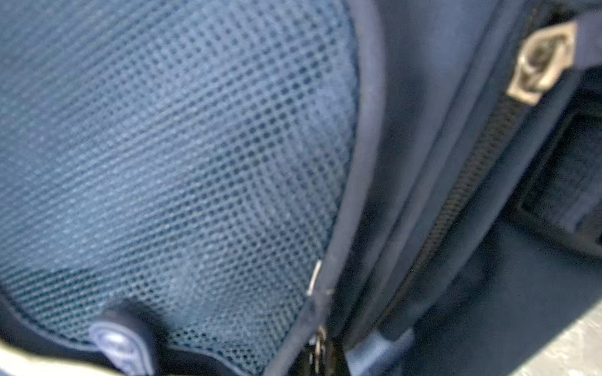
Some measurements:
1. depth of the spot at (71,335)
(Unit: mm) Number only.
82
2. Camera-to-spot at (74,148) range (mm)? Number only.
66
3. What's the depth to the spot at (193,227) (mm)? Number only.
68
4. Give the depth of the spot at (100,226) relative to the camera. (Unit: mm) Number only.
71
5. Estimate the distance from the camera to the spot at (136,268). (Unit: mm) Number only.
74
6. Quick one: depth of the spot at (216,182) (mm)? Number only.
63
